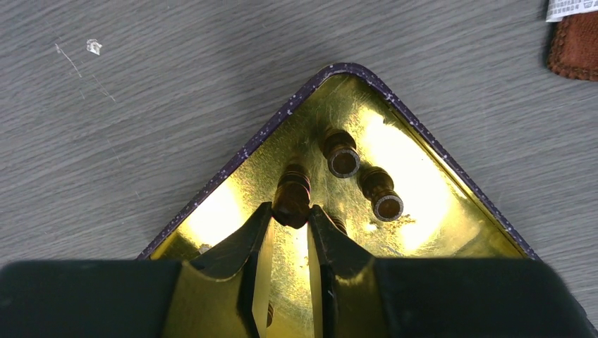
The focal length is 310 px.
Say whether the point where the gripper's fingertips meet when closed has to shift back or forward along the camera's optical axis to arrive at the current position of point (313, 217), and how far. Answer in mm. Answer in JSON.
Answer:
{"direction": "back", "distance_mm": 29}

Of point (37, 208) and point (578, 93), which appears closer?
point (578, 93)

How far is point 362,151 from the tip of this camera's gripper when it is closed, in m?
0.049

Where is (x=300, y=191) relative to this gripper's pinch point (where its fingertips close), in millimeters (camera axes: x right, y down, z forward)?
(5, -9, -9)

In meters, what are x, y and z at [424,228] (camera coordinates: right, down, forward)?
(0.073, 0.032, 0.172)

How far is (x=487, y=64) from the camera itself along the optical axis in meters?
0.146

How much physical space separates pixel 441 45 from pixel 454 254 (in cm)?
11.6

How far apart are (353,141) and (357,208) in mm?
41

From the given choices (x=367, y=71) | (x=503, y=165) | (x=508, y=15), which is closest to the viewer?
(x=367, y=71)

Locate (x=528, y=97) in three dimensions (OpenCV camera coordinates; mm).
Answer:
(116, -37, 149)

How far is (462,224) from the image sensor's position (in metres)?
0.170

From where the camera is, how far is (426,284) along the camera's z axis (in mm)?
32

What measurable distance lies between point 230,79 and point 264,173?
0.171ft

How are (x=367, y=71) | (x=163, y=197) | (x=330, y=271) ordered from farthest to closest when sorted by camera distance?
(x=163, y=197) > (x=367, y=71) > (x=330, y=271)

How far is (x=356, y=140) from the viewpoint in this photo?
15.8cm

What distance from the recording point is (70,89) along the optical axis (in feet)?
0.535

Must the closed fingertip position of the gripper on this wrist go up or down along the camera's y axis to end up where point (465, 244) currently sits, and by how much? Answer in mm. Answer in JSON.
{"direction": "down", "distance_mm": 23}

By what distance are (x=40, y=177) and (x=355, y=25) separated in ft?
0.658

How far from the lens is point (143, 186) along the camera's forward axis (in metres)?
0.180

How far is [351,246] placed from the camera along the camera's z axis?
8.9 centimetres

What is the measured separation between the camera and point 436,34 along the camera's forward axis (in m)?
0.143

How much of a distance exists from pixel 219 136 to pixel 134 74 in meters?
0.054

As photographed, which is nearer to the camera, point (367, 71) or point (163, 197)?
point (367, 71)

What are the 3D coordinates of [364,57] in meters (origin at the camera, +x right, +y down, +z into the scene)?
(0.034, -0.056, 0.148)

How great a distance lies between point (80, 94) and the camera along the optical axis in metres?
0.164

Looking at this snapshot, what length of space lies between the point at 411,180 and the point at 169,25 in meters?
0.147
